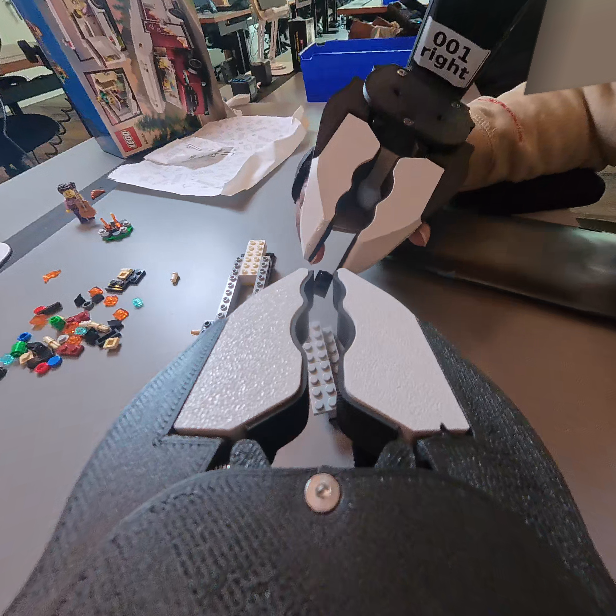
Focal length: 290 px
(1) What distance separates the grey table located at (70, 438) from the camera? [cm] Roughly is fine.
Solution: 19
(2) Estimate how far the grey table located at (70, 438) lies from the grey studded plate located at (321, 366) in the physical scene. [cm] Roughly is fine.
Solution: 16
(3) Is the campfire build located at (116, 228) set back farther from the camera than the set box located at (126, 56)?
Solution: No.
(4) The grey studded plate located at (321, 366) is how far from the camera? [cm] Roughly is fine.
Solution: 19
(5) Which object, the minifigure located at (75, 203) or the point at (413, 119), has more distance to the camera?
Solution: minifigure located at (75, 203)
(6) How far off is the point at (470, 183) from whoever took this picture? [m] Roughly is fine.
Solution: 0.27
